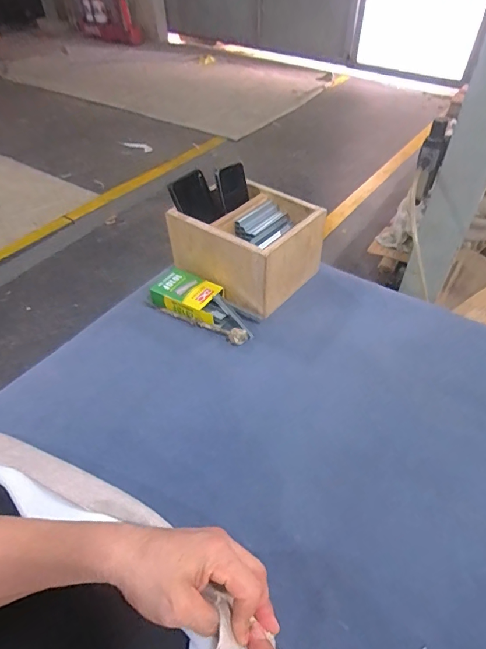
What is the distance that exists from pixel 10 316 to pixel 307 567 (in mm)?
1916

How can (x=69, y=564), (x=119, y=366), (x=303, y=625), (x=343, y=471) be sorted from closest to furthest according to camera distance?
(x=69, y=564) → (x=303, y=625) → (x=343, y=471) → (x=119, y=366)

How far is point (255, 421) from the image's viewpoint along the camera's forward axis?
54.5 cm

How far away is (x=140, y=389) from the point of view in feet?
1.944

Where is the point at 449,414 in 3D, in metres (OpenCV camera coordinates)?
(0.300, 0.130, 0.545)

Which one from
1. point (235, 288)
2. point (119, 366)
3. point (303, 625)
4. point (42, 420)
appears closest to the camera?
point (303, 625)

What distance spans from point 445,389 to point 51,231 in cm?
234.7

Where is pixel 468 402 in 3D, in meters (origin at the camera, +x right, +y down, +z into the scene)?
(0.337, 0.117, 0.561)

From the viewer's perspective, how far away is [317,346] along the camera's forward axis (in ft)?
2.115

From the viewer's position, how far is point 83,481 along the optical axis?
432mm

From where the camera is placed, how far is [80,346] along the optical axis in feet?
2.186

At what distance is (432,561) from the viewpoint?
408 mm

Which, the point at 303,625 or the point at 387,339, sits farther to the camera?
the point at 387,339

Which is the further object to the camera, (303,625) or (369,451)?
(369,451)

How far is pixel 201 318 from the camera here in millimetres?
691

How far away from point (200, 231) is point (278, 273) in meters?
0.149

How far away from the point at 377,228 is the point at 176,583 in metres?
2.311

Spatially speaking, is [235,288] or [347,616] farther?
[235,288]

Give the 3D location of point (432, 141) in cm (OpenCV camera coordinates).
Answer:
(47.6, -45.2, 101.0)

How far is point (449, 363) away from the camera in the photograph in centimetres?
61.8

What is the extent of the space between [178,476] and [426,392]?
1.243 ft

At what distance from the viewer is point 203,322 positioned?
2.274 ft

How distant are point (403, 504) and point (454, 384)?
0.742 ft
